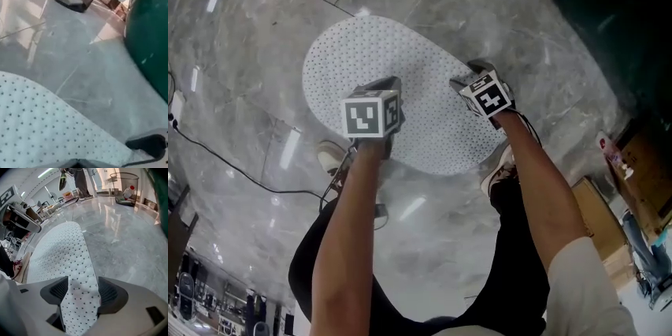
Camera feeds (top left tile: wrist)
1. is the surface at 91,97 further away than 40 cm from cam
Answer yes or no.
No.
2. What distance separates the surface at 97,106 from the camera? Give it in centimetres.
Approximately 27.3 cm.
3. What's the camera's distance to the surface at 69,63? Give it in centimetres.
Approximately 29.9 cm.
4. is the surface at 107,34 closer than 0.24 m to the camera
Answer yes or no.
No.
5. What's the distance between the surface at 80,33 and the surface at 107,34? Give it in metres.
Approximately 0.180 m.
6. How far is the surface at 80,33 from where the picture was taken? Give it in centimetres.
Approximately 41.5 cm.
